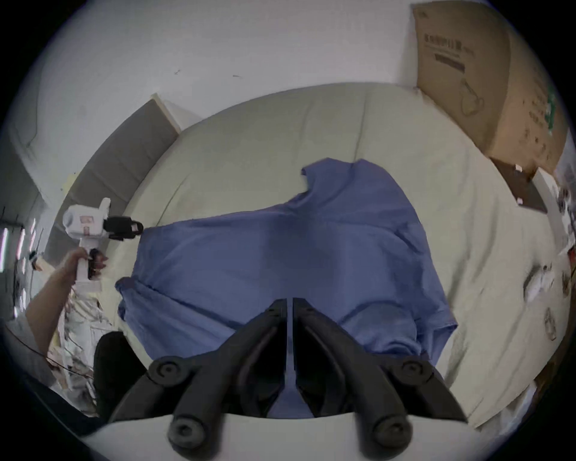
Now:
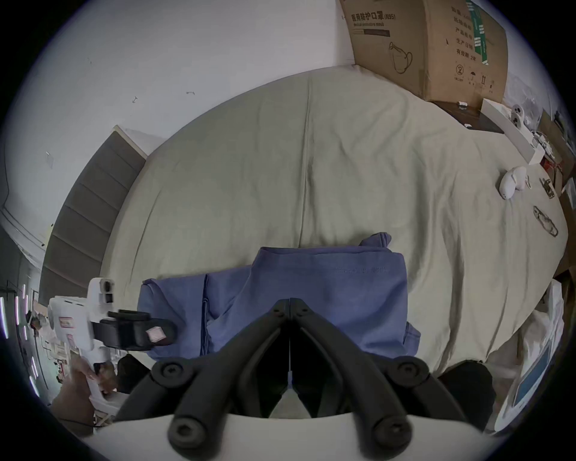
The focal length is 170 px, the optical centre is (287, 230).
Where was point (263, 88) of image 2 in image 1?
[316, 89]
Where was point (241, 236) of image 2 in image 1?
[255, 278]
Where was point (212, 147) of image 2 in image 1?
[247, 148]
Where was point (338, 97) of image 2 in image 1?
[397, 127]
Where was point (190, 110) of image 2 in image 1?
[234, 94]
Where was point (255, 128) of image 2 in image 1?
[299, 140]
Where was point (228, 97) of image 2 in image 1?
[277, 89]
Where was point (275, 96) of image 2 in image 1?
[327, 103]
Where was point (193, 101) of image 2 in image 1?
[239, 85]
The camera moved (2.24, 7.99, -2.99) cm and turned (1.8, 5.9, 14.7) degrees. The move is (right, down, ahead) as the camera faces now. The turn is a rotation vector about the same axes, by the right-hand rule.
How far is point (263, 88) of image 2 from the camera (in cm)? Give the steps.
Match in image 1: (316, 89)
Lens distortion: too large to triangulate
Depth by eye ≈ 64.0 cm
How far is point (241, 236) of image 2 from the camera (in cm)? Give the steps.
Match in image 1: (255, 278)
Lens distortion: small
Without the rotation = (255, 278) rotated by (-1.8, -5.9, -14.7) degrees = (251, 294)
Shift in y = 294 - 236 = 58 px
Pixels from centre = 294 - 230 = 64 px
Depth = (focal length * move down - pixels from centre * move ahead) / shift = (170 * 7.99 - 64 * (-2.99)) / 58 = (1358.3 - (-191.36)) / 58 = 1549.66 / 58 = 26.7 cm
